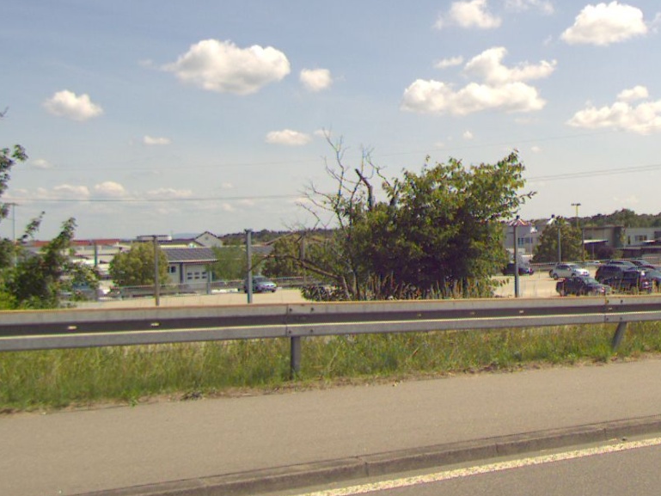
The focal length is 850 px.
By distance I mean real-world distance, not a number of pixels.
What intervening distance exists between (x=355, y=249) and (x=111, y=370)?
448cm

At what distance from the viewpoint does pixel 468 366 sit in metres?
8.69

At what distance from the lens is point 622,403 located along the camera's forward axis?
677 cm

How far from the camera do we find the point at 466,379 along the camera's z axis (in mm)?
8117

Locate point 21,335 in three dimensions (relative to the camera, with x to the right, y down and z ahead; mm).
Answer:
(-2416, 668, 7084)

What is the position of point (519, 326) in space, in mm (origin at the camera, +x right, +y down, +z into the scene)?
(2302, 909, 10055)

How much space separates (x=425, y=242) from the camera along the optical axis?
1129cm

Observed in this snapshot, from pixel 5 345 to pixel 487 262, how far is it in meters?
7.03

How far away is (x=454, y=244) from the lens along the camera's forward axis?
1161 centimetres

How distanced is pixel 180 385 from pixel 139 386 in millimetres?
369

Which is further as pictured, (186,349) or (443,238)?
(443,238)

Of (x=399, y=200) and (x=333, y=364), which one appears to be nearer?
(x=333, y=364)

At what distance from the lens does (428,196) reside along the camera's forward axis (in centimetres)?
1169

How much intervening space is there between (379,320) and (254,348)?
1.29m

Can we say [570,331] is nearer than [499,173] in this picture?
Yes

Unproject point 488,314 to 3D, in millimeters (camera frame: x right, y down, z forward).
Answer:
(1723, 688, 9007)

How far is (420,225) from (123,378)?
15.9 ft

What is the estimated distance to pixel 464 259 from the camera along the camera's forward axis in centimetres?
1170

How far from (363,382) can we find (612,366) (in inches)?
111

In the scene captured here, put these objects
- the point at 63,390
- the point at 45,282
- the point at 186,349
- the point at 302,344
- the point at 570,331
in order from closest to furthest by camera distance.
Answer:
the point at 63,390 < the point at 186,349 < the point at 302,344 < the point at 570,331 < the point at 45,282

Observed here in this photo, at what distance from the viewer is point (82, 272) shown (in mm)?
10889

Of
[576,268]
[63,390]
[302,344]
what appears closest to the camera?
[63,390]

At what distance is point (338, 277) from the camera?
1222cm
